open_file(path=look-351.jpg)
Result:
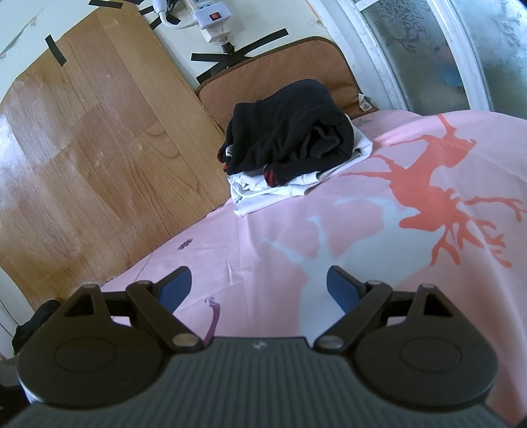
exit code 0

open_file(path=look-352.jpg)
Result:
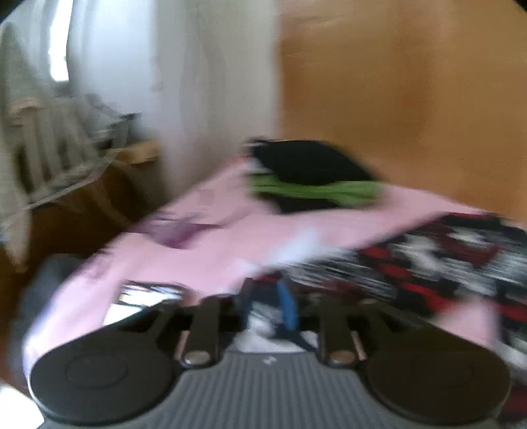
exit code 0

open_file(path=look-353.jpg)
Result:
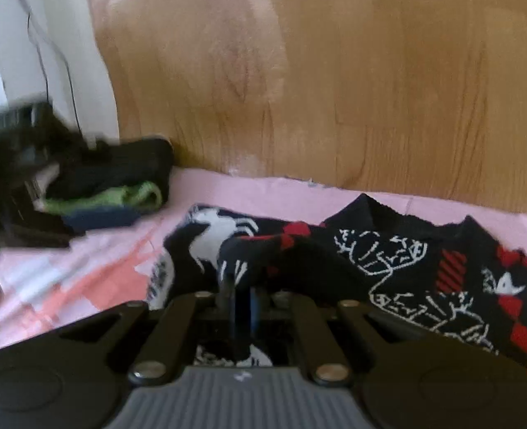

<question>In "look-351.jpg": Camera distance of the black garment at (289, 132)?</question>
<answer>About 30.9 centimetres from the camera.</answer>
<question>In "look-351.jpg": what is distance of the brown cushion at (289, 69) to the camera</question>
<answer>Looks like 46.0 centimetres.</answer>
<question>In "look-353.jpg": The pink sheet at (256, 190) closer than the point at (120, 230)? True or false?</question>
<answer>False.</answer>
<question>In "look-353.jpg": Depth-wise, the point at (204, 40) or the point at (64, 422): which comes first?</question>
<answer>Should be the point at (64, 422).</answer>
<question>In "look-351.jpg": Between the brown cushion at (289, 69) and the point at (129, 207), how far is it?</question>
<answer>I get 45.9 centimetres.</answer>
